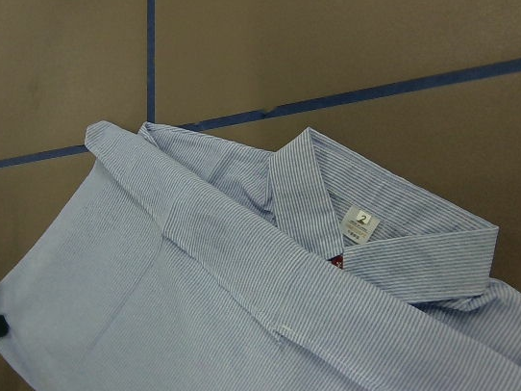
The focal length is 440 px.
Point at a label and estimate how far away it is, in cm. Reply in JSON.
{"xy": [359, 223], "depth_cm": 33.5}
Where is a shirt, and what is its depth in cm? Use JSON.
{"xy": [181, 310], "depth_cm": 38.7}
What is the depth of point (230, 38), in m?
0.430
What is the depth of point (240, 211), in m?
0.370
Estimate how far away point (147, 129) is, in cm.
44.7
